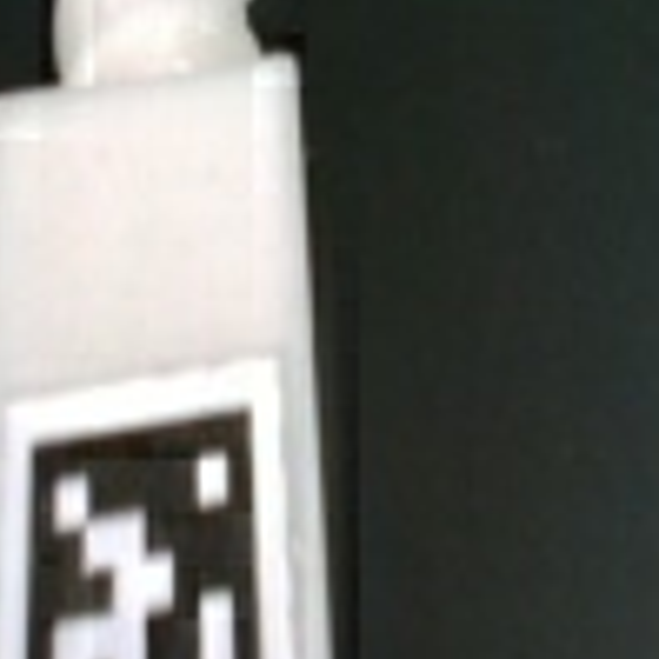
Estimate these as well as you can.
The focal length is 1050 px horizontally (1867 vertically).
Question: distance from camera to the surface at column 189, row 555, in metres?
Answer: It's 0.089 metres away.

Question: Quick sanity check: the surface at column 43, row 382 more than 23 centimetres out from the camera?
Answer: no

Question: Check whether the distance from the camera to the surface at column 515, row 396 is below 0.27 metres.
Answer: yes

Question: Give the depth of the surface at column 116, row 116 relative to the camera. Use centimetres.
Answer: Approximately 10.3 centimetres.

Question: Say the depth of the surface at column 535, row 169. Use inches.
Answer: About 5.6 inches.

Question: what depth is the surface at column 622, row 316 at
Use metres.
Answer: 0.135 metres, roughly.

